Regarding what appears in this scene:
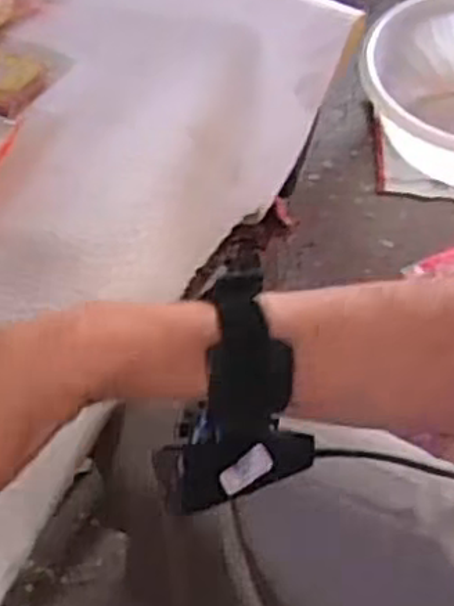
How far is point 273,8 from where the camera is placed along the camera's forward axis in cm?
62.6

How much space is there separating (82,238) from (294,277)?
69.1cm

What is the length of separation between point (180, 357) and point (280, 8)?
1.106ft

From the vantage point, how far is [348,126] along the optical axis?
1323 mm

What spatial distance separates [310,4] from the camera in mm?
616

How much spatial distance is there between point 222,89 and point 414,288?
27.6cm

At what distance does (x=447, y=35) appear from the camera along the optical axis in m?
1.333

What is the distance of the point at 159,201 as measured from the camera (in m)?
0.567

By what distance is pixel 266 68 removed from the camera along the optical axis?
2.039ft

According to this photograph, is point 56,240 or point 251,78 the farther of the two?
point 251,78

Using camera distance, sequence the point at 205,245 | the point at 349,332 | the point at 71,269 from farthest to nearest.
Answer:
the point at 205,245, the point at 71,269, the point at 349,332

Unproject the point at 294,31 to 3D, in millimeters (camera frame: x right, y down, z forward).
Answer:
(44, -178, 620)

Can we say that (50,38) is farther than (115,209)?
Yes

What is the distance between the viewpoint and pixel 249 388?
0.386 meters

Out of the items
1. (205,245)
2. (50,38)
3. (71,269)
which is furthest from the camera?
(50,38)

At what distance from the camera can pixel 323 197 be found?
1.252m

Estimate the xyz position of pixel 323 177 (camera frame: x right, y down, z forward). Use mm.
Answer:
(130, -169, 1271)

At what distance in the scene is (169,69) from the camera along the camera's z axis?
636mm

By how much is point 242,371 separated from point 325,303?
4.7 cm

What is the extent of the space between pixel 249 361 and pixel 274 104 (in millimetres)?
281

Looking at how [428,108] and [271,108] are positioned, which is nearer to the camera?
[271,108]

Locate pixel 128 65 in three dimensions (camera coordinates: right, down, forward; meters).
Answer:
(-0.068, -0.161, 0.639)

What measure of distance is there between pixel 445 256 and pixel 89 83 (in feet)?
1.578
